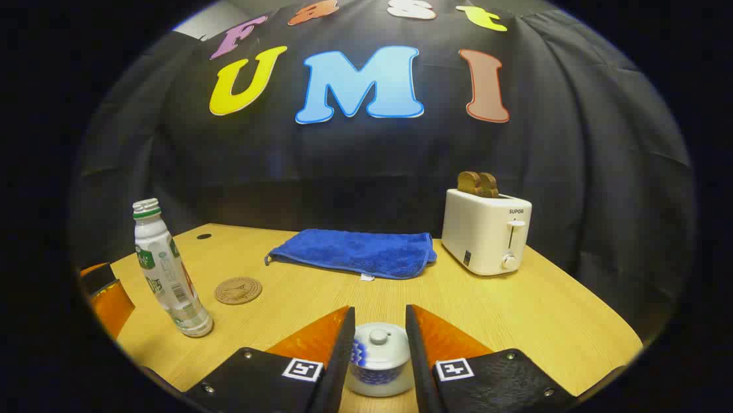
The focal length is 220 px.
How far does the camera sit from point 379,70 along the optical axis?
53.0 cm

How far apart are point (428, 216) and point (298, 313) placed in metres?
0.48

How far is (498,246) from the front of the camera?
1.099ft

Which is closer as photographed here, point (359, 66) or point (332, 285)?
point (332, 285)

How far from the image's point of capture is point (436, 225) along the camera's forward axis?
617 millimetres

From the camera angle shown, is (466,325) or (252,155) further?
(252,155)

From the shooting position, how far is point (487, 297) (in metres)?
0.28

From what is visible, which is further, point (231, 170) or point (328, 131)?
point (231, 170)

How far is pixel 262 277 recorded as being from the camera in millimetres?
365

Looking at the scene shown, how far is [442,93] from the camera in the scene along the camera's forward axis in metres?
0.53

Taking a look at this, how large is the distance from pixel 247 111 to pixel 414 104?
1.874 ft

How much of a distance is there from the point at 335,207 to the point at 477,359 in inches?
23.80

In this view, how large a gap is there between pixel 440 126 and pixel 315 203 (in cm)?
46.2

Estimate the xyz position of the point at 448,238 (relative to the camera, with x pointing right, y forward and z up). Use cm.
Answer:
(21.2, 51.0, -9.1)

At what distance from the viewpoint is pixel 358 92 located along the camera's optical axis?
0.55 m

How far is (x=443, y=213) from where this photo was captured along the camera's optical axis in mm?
608

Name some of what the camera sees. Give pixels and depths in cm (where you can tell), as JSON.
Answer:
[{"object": "table", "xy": [546, 318]}, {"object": "bottle", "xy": [168, 276]}, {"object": "white toaster", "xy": [487, 237], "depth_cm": 34.3}, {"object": "round brown coaster", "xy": [237, 290], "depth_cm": 29.9}, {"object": "folded blue towel", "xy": [356, 252], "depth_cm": 44.6}]

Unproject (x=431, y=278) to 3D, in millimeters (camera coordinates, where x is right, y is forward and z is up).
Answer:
(126, 371, -158)
